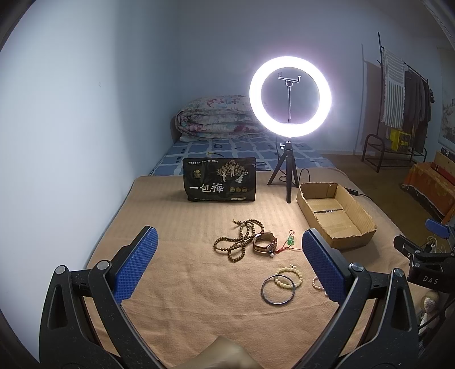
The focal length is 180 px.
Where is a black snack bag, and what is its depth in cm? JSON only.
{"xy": [209, 178], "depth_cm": 56.3}
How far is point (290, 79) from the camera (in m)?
0.432
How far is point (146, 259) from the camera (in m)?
0.090
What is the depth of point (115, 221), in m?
0.473
